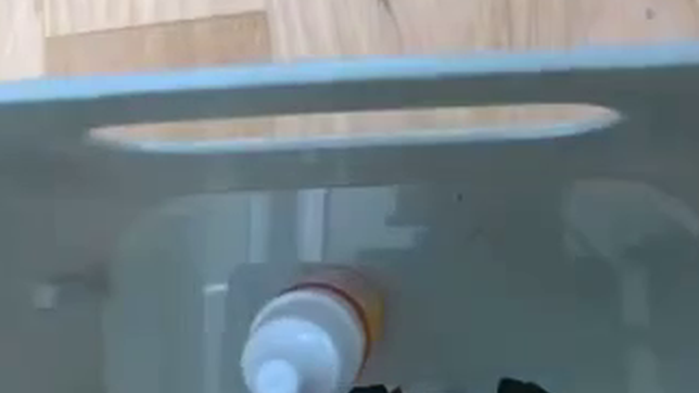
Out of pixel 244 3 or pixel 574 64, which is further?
pixel 244 3

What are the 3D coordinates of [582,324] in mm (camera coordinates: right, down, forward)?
(43, 24, 126)

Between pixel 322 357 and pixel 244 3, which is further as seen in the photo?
pixel 244 3

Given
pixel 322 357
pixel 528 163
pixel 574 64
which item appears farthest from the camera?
pixel 528 163

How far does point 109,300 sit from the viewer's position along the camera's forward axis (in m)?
0.14

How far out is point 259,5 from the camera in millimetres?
139

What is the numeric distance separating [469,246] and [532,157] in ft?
0.06

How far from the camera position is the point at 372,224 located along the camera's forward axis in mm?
132

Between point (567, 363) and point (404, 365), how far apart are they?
0.100 ft

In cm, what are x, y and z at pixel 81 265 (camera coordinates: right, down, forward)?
(-4.9, 1.3, 12.9)

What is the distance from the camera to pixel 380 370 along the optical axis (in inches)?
5.22

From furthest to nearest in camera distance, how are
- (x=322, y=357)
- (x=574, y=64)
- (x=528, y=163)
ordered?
(x=528, y=163), (x=322, y=357), (x=574, y=64)

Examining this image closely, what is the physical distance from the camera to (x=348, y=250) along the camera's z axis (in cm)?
13.3

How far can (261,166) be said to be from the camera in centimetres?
12.9

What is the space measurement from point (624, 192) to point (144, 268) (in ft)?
0.30

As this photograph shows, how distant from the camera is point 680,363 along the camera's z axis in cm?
12.4

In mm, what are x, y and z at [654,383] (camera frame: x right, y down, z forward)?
(56, 34, 124)

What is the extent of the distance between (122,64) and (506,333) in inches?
3.57

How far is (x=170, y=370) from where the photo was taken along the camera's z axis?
0.14m

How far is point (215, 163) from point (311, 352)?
45 millimetres

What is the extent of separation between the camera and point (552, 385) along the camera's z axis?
12.7 centimetres
